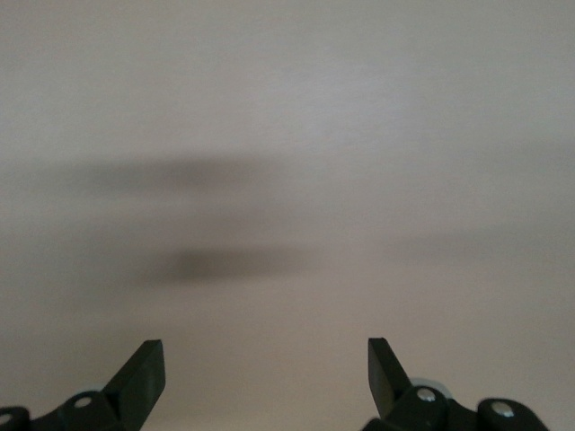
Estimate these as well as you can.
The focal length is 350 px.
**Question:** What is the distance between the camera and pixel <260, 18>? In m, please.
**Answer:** ~0.292 meters

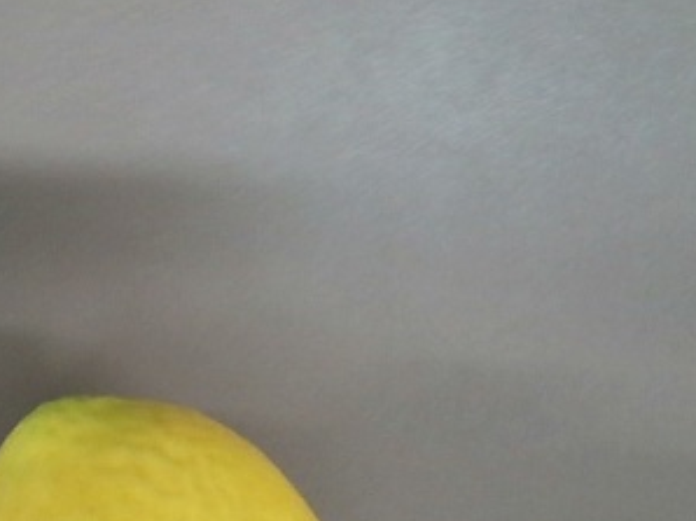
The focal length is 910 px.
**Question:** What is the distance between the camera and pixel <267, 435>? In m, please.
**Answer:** ~0.224 meters

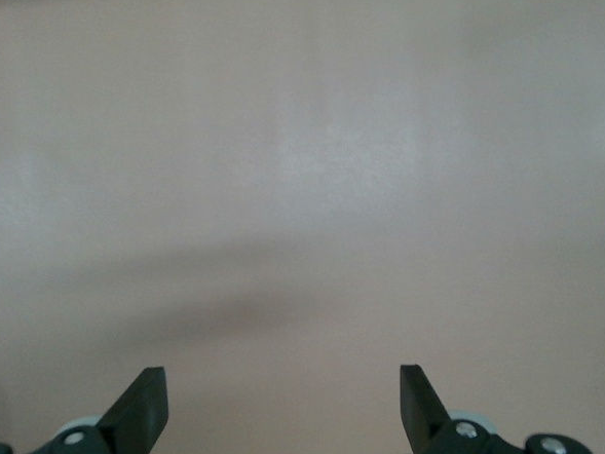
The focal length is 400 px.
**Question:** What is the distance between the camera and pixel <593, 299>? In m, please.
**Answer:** ~0.565 meters

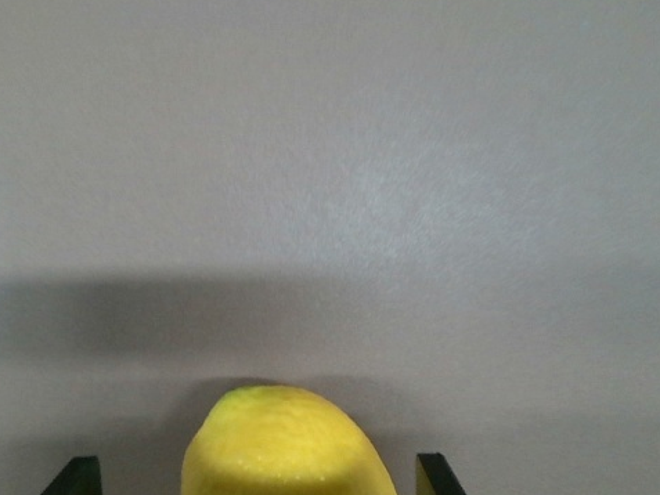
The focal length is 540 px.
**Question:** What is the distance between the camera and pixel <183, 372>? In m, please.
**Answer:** ~0.193 meters

